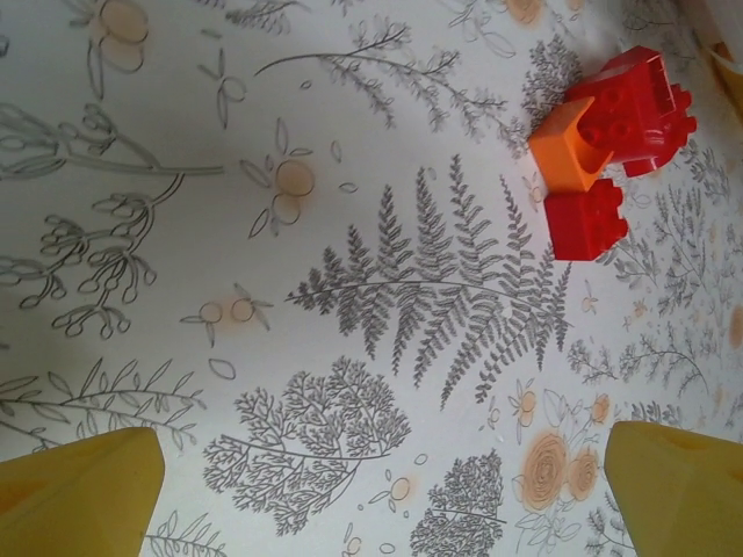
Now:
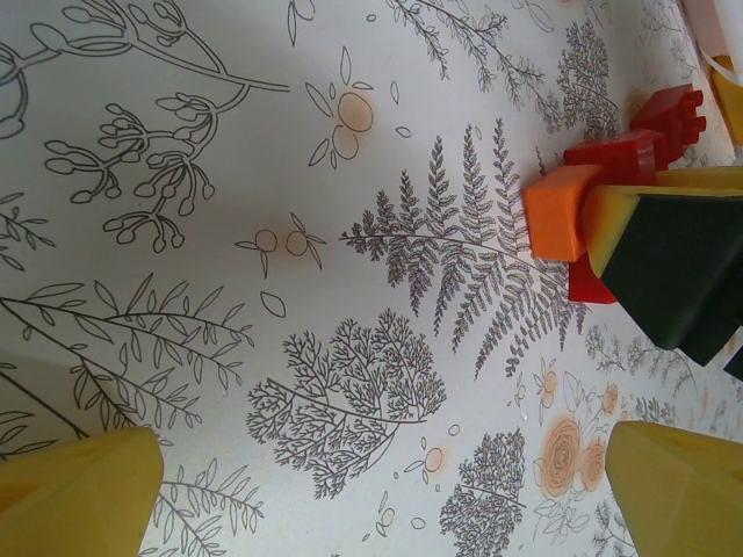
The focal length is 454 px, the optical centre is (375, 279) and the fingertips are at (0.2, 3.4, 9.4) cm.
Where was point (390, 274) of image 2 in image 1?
[342, 324]
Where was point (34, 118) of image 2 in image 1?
out of view
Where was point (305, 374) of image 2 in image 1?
[259, 426]
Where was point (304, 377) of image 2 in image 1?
[258, 430]
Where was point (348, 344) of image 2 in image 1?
[302, 394]
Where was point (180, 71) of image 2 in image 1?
[113, 174]
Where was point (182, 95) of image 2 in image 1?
[118, 195]
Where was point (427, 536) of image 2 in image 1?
out of view
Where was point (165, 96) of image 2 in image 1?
[101, 200]
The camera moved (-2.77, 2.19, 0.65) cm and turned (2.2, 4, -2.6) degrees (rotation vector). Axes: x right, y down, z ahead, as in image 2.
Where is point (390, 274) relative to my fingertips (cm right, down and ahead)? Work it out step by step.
Match in image 1: (342, 324)
Lens distortion: small
Corrected for the turn = (342, 324) rotated by (-2.2, -4, 2.6) degrees = (307, 340)
Shift in x = 307 − 390 = -83 px
Pixels from centre = 307 − 375 = -68 px
Depth = (focal length × move right − pixels from centre × move ahead) / shift = (454 × (-2.77) − (-68) × 0.65) / (-83) = (-1257.58 − (-44.2)) / (-83) = -1213.38 / (-83) = 14.6 cm
Right of the camera = (x − centre x) × depth / focal length = (390 − 375) × 14.6 / 454 = 0.5 cm
Down from the camera = (y − centre y) × depth / focal length = (274 − 279) × 14.6 / 454 = -0.2 cm
From the fingertips = (right, down, depth) − fingertips = (0.5, -0.2, 14.6) − (0.2, 3.4, 9.4) = (0.3, -3.6, 5.2) cm
Would closing now pinch that exact spot? no
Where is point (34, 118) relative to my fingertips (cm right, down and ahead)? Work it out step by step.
Match in image 1: out of view, so can't triangulate
Depth ≈ 8.5 cm
Right of the camera = (x − centre x) × depth / focal length = (34 − 375) × 8.5 / 454 = -6.4 cm
Down from the camera = (y − centre y) × depth / focal length = (118 − 279) × 8.5 / 454 = -3.0 cm
From the fingertips = (right, down, depth) − fingertips = (-6.4, -3.0, 8.5) − (0.2, 3.4, 9.4) = (-6.6, -6.4, -0.9) cm
Would closing now pinch that exact spot? no
